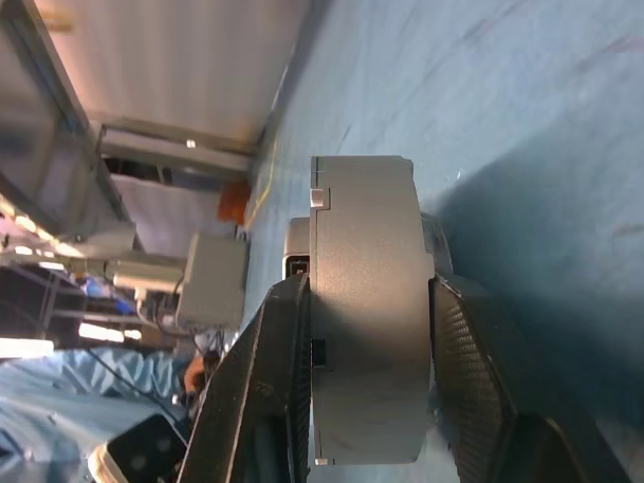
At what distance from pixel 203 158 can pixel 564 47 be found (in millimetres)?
993

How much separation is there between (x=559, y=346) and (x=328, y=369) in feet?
0.19

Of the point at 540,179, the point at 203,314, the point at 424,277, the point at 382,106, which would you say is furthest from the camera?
the point at 203,314

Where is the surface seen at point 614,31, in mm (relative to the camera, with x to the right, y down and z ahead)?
(72, -52, 103)

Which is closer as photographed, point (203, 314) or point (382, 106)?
point (382, 106)

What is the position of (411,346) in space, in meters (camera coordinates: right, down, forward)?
(0.018, 0.021, 0.086)

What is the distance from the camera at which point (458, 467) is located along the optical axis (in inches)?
3.00

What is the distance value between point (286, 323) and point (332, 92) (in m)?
0.34

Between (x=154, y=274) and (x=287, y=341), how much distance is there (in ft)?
3.13

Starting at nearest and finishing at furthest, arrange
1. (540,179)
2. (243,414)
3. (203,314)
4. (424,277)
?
(243,414) < (424,277) < (540,179) < (203,314)

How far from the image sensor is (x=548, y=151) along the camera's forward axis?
0.12 meters

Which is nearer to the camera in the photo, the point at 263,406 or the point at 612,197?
the point at 263,406

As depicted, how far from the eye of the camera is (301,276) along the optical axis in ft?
0.30

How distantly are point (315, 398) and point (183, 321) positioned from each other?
761mm

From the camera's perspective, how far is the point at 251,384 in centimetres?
6.5

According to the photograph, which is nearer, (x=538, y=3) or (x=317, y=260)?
(x=317, y=260)

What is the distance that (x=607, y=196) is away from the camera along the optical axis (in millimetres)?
97

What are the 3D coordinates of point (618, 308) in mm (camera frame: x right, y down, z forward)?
(63, 14, 89)

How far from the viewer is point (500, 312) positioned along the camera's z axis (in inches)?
2.89

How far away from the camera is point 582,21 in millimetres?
113

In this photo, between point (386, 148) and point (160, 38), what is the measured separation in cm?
71.0

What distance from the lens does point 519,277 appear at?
0.12 metres

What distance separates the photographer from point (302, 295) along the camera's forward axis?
81 millimetres
